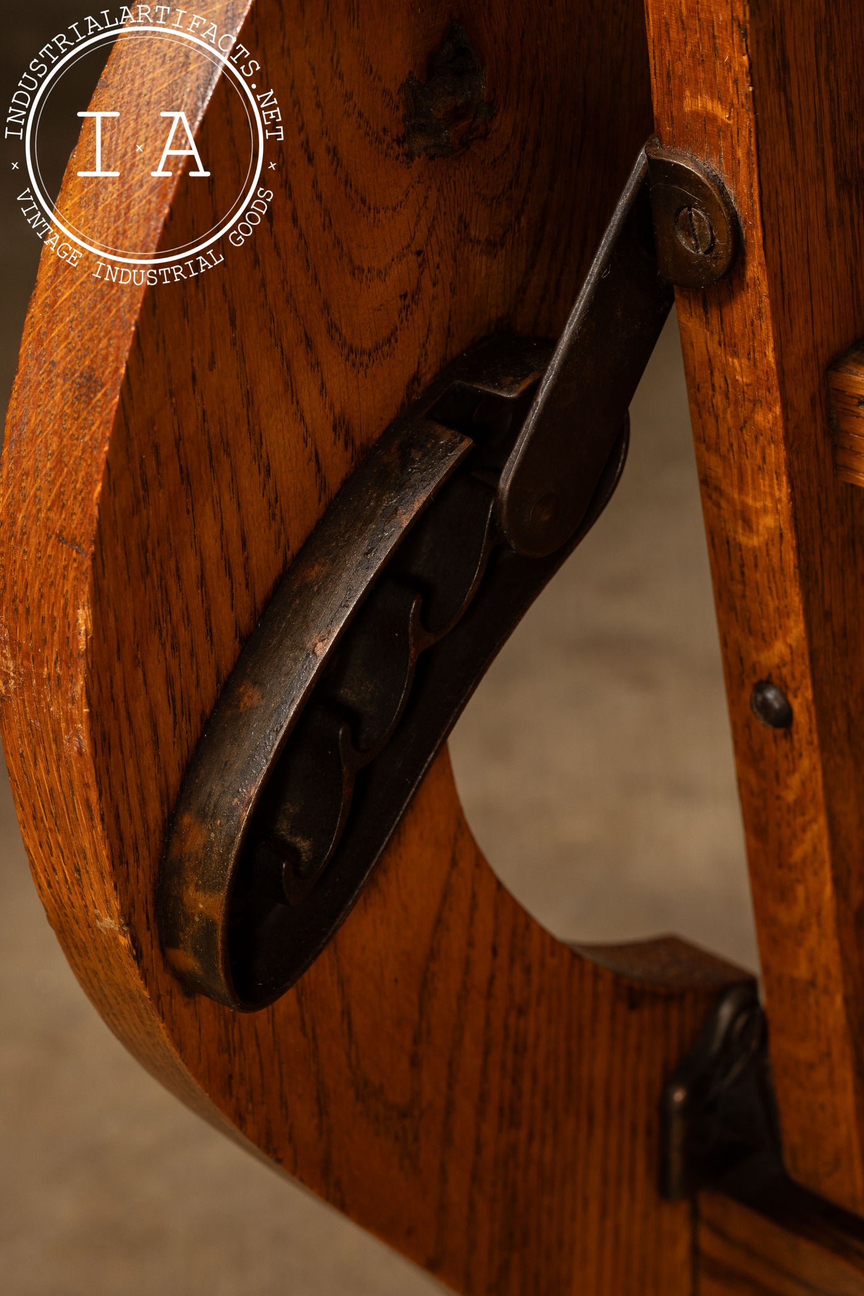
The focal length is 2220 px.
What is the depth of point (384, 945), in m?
0.510
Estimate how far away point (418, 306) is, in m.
0.451
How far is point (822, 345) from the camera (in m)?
0.438
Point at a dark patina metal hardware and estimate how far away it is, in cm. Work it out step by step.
Position in the image: (399, 626)
Edges: (186, 982), (645, 160)
Apparent size = sqrt((645 - 186)**2 + (982 - 160)**2) = 941 px
True size ~ 19.0 cm
Depth = focal length * true size / apparent size = 2220 * 19.0 / 941 = 44.8 cm
